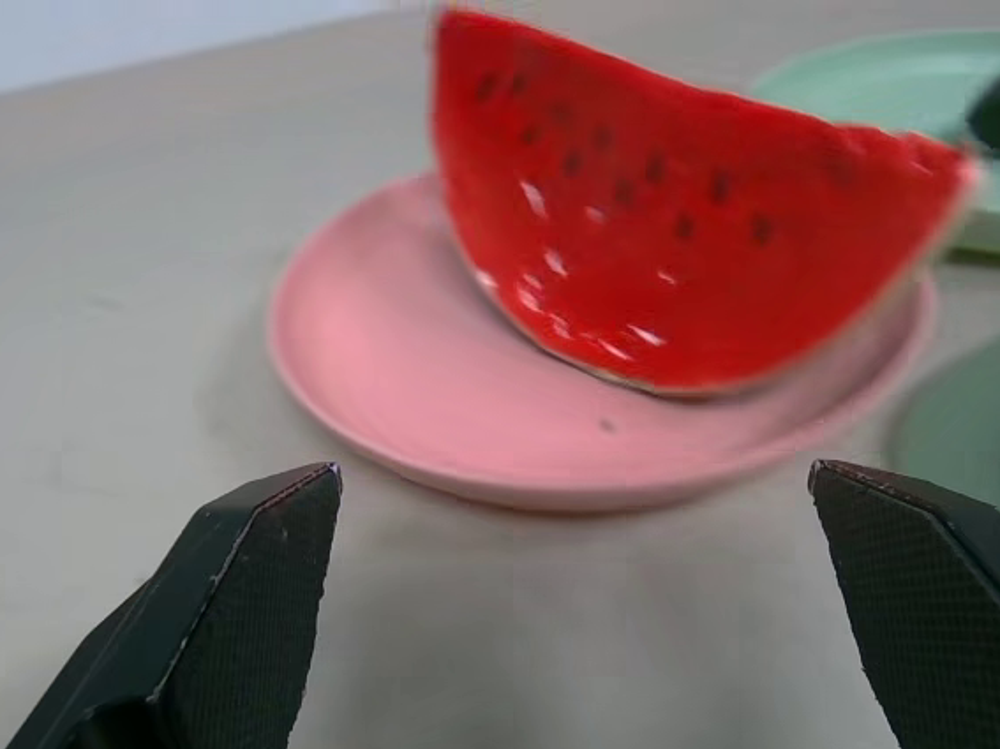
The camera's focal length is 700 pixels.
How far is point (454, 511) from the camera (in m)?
0.178
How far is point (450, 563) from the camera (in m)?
0.164
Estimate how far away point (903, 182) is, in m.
0.152
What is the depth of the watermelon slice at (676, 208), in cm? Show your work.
Actual size ≈ 8.1 cm
Opposite edges: (627, 383), (710, 90)
Apparent size = √((710 − 627)² + (383 − 90)²) = 305 px
Distance = focal length × actual size / apparent size = 700 × 8.1 / 305 = 18.6 cm
